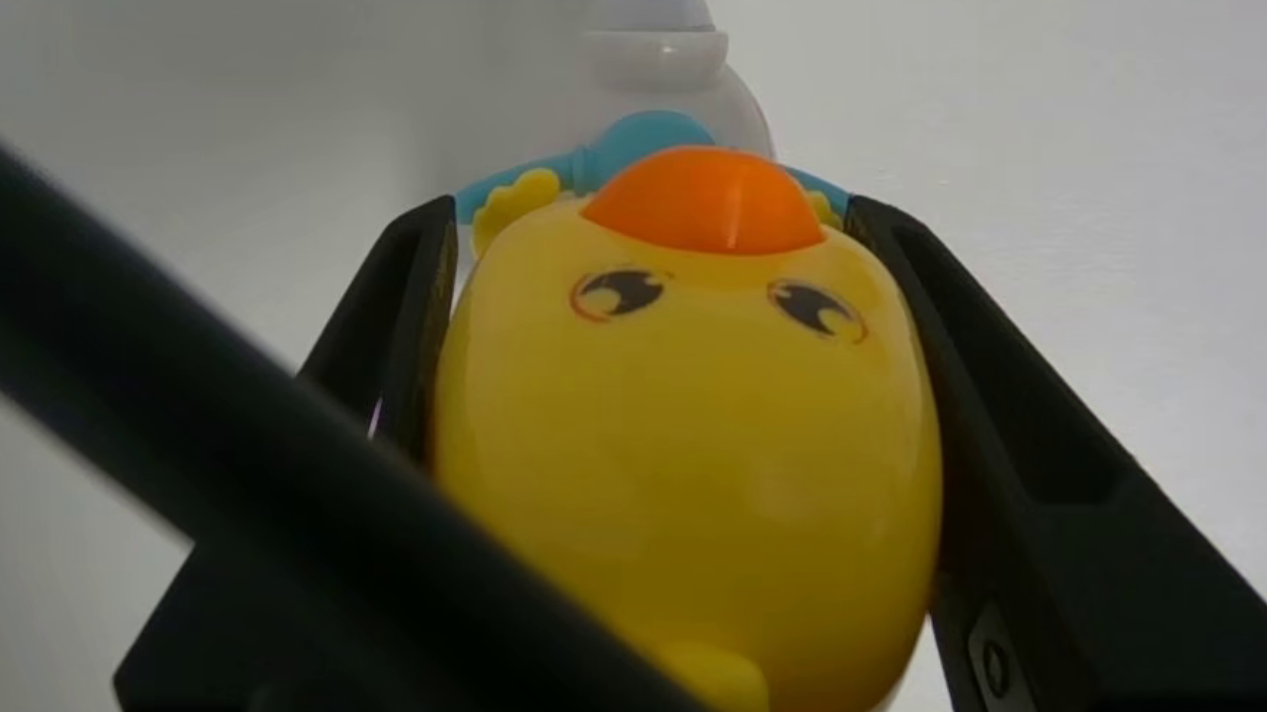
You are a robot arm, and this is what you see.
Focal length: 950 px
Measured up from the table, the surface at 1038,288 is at 0.00 m.
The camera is 0.22 m above the table.
